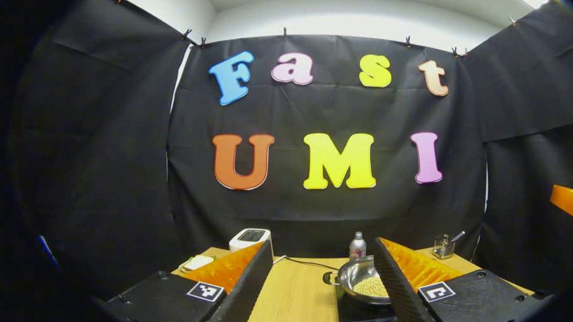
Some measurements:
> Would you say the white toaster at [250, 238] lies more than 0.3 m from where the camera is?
yes
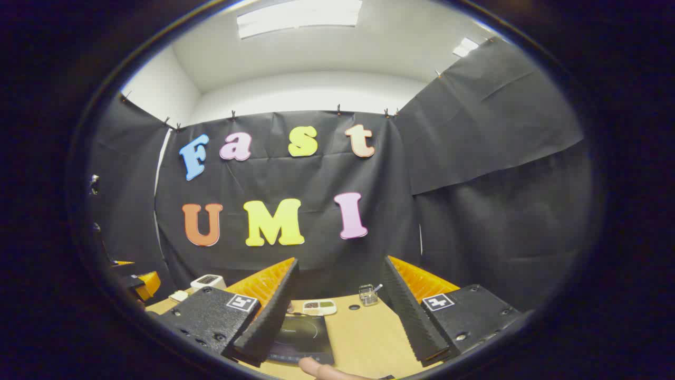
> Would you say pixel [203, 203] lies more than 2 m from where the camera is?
no
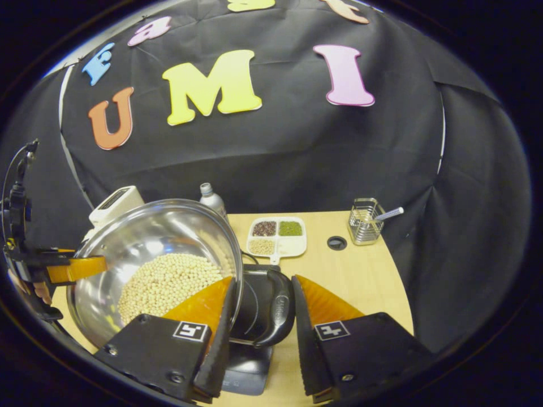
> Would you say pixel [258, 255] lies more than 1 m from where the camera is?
no
